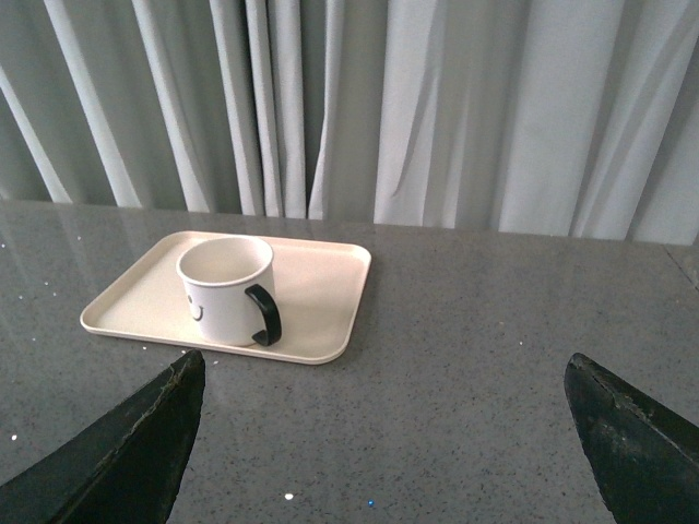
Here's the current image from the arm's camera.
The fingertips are 23.8 centimetres off the tabletop.
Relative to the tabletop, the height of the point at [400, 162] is 11.0 centimetres.
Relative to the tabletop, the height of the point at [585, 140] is 15.2 centimetres.
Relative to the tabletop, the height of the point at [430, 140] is 14.4 centimetres.
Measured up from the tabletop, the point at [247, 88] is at 19.9 centimetres.
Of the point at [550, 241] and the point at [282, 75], the point at [282, 75] is higher.
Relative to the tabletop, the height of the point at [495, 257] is 0.0 centimetres.
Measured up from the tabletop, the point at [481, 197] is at 4.8 centimetres.
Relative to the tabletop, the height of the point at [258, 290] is 7.5 centimetres.
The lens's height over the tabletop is 31.1 centimetres.
